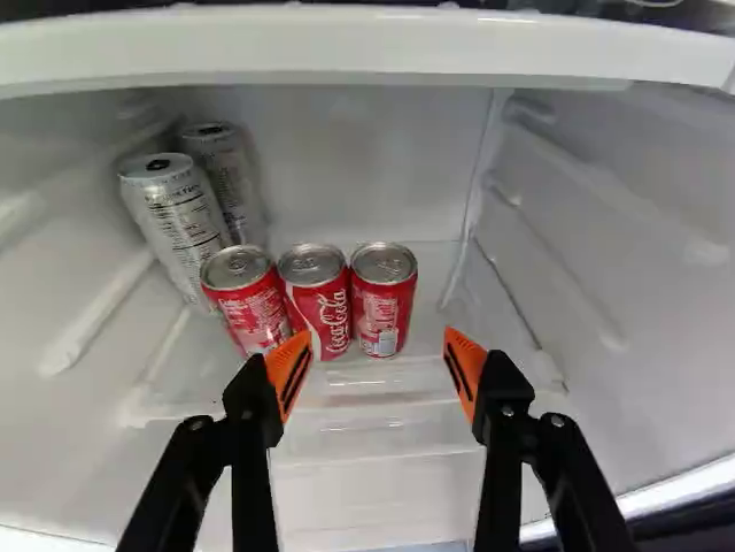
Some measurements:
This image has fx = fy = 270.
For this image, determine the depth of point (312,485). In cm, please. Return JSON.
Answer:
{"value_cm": 41.2}
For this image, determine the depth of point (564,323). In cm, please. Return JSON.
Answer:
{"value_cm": 25.0}
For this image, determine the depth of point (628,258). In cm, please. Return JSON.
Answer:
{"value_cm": 18.8}
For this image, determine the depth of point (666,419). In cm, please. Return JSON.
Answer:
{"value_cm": 16.5}
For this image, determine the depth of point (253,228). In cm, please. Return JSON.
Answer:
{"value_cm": 35.3}
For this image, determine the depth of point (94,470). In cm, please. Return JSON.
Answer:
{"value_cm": 19.7}
